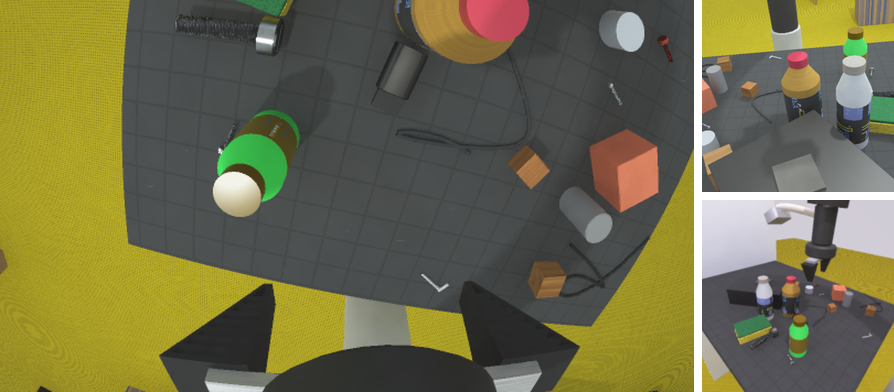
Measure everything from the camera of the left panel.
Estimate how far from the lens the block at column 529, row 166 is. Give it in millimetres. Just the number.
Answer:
295
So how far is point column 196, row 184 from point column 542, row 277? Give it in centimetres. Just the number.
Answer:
36.1
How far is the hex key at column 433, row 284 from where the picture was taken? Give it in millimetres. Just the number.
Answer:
381
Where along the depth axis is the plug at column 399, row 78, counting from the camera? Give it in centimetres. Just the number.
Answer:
27.3
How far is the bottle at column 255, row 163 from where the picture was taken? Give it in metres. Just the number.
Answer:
0.224
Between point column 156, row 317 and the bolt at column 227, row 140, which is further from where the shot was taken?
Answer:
point column 156, row 317
